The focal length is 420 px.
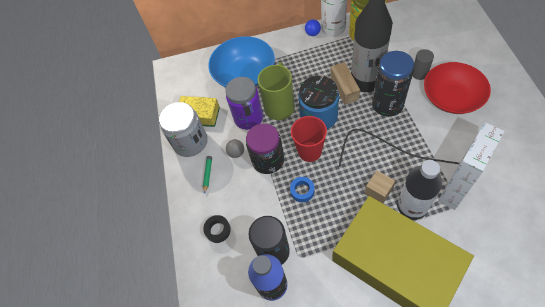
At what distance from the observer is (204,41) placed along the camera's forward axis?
132.5 cm

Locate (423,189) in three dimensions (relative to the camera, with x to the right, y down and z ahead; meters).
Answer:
(0.267, 0.063, 0.738)

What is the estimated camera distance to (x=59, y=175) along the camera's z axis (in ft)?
6.313

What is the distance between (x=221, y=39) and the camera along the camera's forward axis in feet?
4.375

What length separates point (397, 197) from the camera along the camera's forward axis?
2.876ft

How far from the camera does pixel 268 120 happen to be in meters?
1.007

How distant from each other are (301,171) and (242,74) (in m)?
0.317

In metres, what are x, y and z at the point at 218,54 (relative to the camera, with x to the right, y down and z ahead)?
(-0.138, -0.255, 1.079)

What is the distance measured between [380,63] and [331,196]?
29.7 centimetres

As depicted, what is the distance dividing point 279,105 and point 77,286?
123.7 centimetres

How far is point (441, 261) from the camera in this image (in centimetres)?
73.5

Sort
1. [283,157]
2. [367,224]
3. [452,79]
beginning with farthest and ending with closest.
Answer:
[452,79]
[283,157]
[367,224]

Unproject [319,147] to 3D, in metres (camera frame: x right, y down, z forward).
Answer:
(0.099, -0.013, 0.878)

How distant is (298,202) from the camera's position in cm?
89.6

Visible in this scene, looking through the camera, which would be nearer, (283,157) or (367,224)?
(367,224)

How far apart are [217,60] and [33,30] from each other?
188.7cm

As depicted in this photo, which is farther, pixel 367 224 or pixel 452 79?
pixel 452 79

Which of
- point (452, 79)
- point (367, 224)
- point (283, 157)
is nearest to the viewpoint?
point (367, 224)

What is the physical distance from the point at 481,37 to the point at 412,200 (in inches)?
21.50

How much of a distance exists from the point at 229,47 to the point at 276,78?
0.624 feet

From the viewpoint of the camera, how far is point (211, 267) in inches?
33.42

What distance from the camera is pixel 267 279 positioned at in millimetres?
699
